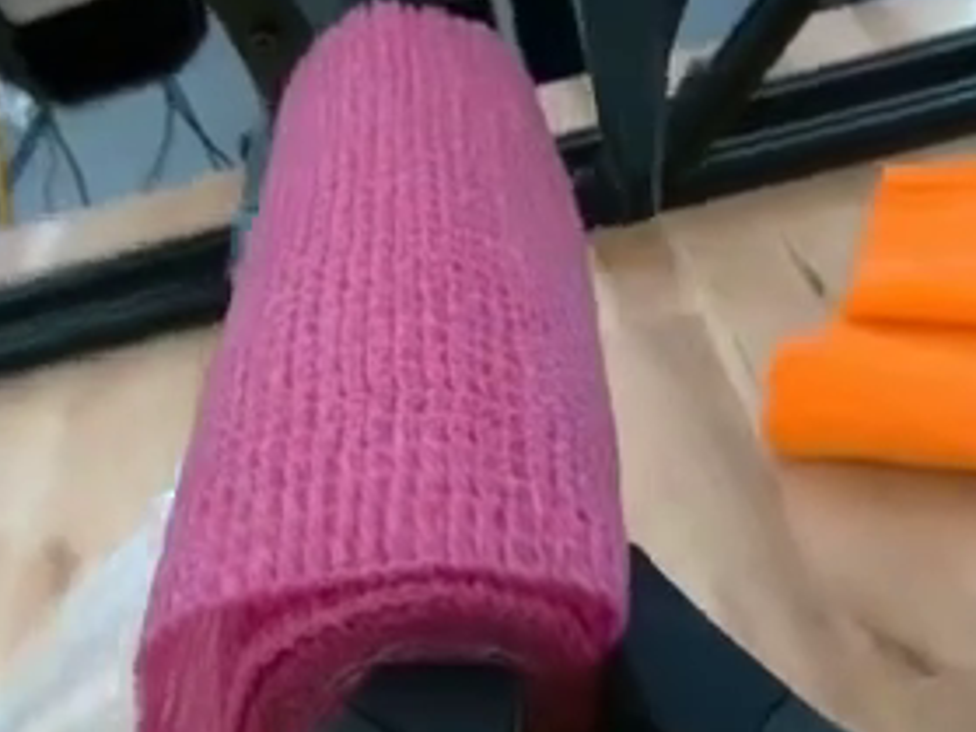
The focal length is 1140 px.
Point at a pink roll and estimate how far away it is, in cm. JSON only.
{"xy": [400, 485], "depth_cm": 8.6}
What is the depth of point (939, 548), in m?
0.349
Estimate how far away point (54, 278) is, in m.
0.602
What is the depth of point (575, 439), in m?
0.096
